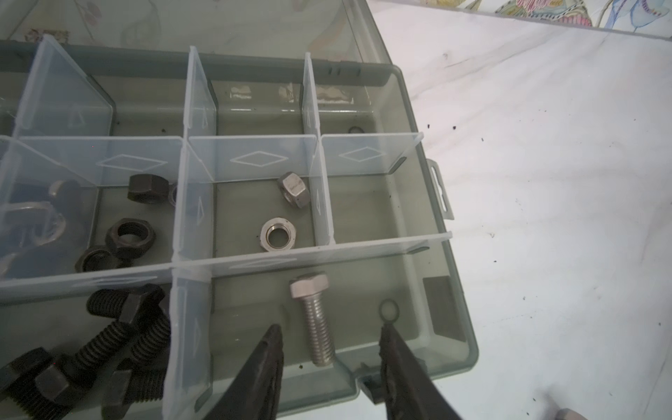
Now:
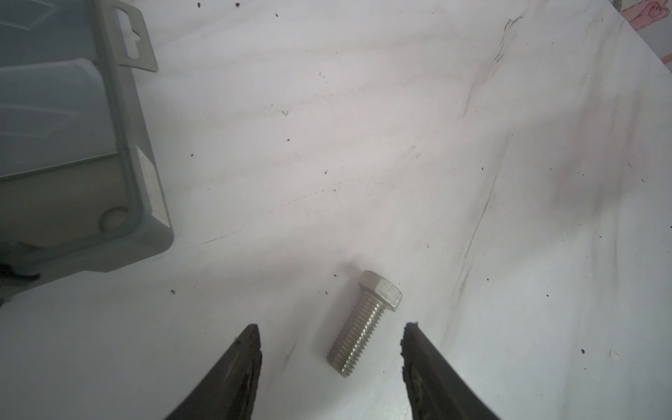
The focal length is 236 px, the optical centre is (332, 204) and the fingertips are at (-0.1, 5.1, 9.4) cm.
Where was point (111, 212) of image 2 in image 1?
[385, 302]
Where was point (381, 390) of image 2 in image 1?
out of view
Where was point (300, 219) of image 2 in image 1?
[506, 338]
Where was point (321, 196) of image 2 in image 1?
[521, 321]
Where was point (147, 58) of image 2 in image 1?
[449, 210]
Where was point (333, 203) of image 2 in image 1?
[530, 330]
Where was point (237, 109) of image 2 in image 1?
[459, 226]
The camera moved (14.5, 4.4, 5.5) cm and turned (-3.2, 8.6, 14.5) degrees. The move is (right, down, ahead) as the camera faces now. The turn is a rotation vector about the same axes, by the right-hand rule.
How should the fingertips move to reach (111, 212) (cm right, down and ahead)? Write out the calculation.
Match in image 1: (385, 302)
Lens distortion: small
With the camera's turn undone = (385, 302) rotated by (3.2, -8.6, -14.5) degrees = (368, 273)
Shift in x = 368 - 111 = 257 px
Pixels from centre = 368 - 332 = 36 px
Depth = (focal length * move right - pixels from centre * move ahead) / shift = (236 * 14.5 - 36 * 5.5) / 257 = (3422 - 198) / 257 = 3224 / 257 = 12.5 cm
Right of the camera = (x - centre x) * depth / focal length = (111 - 332) * 12.5 / 236 = -11.7 cm
Down from the camera = (y - centre y) * depth / focal length = (212 - 204) * 12.5 / 236 = 0.4 cm
From the fingertips = (right, down, depth) - fingertips = (-11.7, 0.4, 12.5) - (-0.1, 5.1, 9.4) = (-11.6, -4.7, 3.1) cm
Between the fingers? no
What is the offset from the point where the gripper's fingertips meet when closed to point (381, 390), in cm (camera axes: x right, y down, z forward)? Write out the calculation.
Match in image 1: out of view, so can't triangulate
Estimated depth ≈ 13.1 cm
Right of the camera ≈ 2.7 cm
Down from the camera ≈ 9.7 cm
From the fingertips = (right, down, depth) - fingertips = (2.7, 9.7, 13.1) - (-0.1, 5.1, 9.4) = (2.8, 4.6, 3.7) cm
Between the fingers? no
